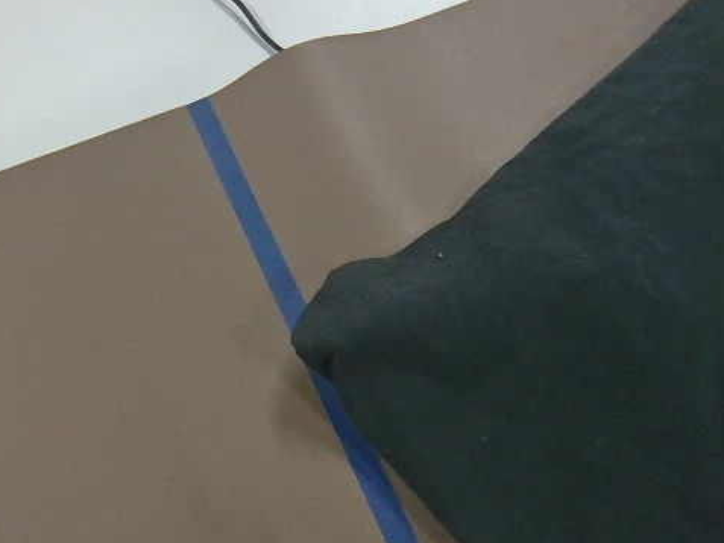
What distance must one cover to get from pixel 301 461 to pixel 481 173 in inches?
5.53

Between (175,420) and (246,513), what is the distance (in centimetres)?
4.2

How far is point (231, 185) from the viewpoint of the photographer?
0.293 meters

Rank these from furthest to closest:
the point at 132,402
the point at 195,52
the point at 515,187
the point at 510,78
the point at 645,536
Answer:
the point at 195,52 > the point at 510,78 > the point at 515,187 > the point at 132,402 > the point at 645,536

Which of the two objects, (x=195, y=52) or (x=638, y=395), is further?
(x=195, y=52)

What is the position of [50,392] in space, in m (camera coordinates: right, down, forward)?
(-0.115, 0.045, 0.257)

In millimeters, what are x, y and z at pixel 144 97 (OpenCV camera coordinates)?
(-133, -106, 433)

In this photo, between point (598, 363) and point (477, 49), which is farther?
point (477, 49)

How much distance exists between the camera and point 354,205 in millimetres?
291

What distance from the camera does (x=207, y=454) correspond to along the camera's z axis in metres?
0.249

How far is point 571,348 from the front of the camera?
25.6 cm

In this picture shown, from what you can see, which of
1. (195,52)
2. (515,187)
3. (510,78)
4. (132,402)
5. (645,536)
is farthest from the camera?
(195,52)

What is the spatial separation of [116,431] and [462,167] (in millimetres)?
173

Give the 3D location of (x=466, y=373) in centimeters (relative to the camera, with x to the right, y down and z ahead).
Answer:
(3.7, 3.6, 24.8)

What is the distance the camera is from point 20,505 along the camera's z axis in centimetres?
24.0

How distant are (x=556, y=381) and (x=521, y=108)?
0.127 metres

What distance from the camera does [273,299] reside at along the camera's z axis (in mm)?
274

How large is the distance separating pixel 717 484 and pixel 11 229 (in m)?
0.281

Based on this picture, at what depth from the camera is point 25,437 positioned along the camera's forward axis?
250 mm

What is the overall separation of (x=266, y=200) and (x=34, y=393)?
0.115 meters

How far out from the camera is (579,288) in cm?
26.3

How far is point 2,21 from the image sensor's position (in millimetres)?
456

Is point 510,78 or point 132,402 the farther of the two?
point 510,78
